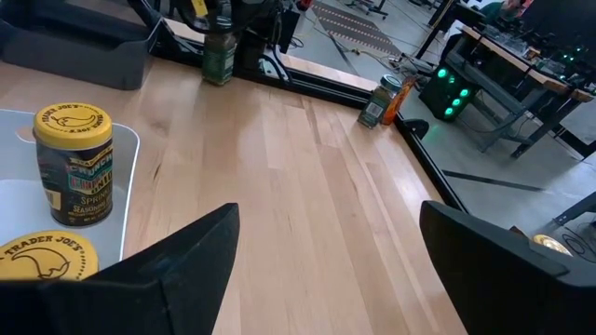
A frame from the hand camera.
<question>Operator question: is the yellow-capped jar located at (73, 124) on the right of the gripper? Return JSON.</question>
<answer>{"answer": false}</answer>
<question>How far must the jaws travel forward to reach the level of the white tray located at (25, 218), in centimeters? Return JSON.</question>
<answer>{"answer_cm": 14.1}</answer>
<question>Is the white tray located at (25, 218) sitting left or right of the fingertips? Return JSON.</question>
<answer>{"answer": "left"}</answer>
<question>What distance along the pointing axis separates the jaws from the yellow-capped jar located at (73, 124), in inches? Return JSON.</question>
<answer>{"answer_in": 5.0}</answer>
